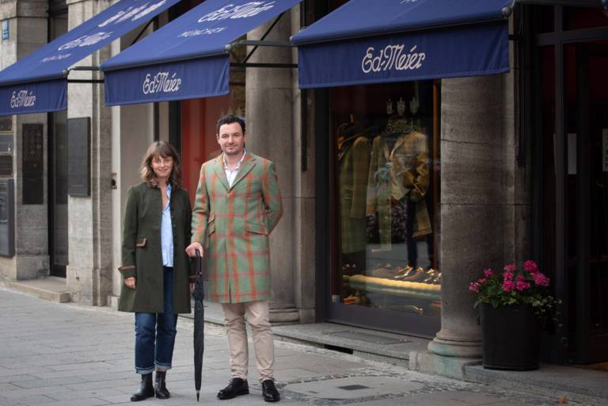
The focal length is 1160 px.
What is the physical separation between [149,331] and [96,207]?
20.8 feet

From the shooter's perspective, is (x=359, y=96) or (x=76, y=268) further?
(x=76, y=268)

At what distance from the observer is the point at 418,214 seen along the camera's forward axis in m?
10.5

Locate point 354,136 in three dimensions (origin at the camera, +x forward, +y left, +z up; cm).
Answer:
(1111, -48, 63)

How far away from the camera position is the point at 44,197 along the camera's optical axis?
16.5 meters

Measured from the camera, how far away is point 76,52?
1291 centimetres

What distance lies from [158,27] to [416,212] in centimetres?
497

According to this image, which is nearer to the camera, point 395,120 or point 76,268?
point 395,120

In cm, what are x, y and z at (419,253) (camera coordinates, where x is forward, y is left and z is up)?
(1045, -104, -45)

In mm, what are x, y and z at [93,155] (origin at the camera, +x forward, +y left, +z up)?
(14008, 2540, 567)

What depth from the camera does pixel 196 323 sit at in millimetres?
7570

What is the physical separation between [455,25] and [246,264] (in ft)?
6.81

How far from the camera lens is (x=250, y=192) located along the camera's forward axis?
25.7ft

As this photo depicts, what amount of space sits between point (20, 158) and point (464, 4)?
10.1m

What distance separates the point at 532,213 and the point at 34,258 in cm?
937

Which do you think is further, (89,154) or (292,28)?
(89,154)

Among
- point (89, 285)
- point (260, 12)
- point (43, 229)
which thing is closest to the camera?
point (260, 12)

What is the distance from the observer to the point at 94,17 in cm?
1435

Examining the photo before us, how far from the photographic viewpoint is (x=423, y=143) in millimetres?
10352

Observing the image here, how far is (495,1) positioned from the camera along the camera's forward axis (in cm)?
730

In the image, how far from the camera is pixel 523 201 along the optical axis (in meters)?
8.83

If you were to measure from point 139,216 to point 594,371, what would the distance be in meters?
3.42

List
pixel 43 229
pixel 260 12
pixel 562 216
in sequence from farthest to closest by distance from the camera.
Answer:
pixel 43 229 > pixel 260 12 > pixel 562 216
